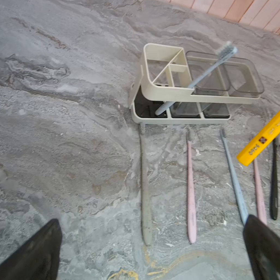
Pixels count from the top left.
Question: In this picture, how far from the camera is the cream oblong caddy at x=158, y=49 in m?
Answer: 0.294 m

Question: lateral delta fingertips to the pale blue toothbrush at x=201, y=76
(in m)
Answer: right: 0.069 m

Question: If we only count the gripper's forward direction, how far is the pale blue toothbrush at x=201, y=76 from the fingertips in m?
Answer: 0.196 m

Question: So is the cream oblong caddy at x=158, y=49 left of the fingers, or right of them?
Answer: right

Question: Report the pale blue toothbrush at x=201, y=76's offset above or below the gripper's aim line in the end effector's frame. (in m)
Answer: up: 0.021 m

